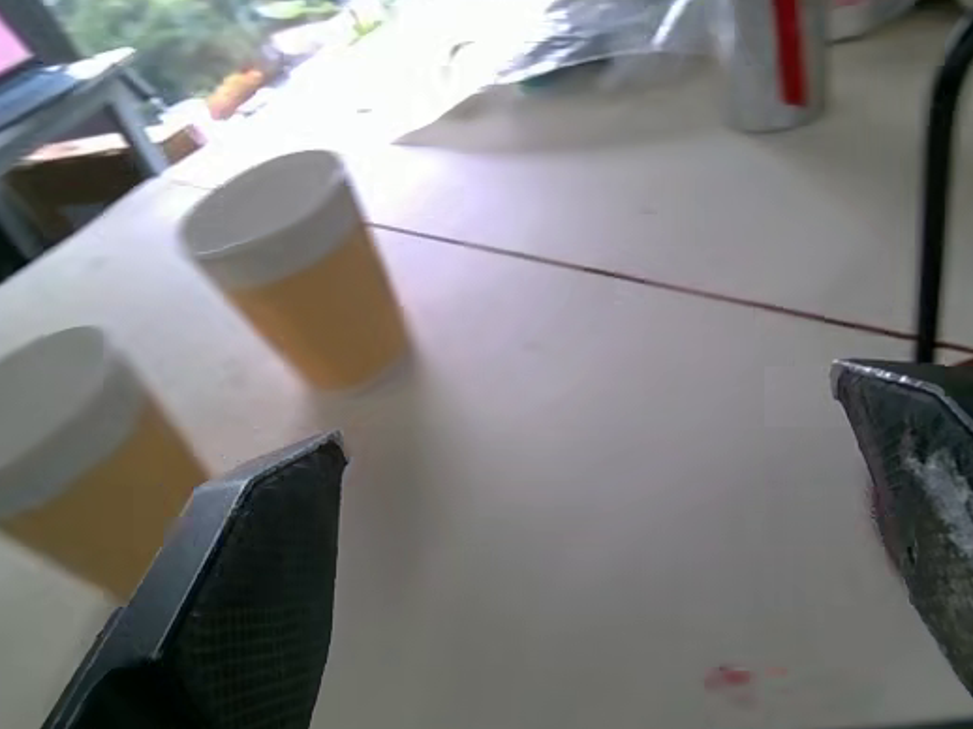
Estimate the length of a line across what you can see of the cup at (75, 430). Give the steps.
Actual size ≈ 6.6 cm
Opposite edges: (9, 535), (122, 359)
Size in pixels = √((122 - 9)² + (535 - 359)²) = 209 px
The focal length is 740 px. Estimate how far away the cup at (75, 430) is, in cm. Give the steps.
Depth = focal length · actual size / size in pixels = 740 · 6.6 / 209 = 23.4 cm
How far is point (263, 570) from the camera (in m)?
0.07
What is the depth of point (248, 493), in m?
0.08
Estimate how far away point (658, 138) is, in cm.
38.4
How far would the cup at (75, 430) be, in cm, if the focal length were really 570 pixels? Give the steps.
Depth = focal length · actual size / size in pixels = 570 · 6.6 / 209 = 18.0 cm
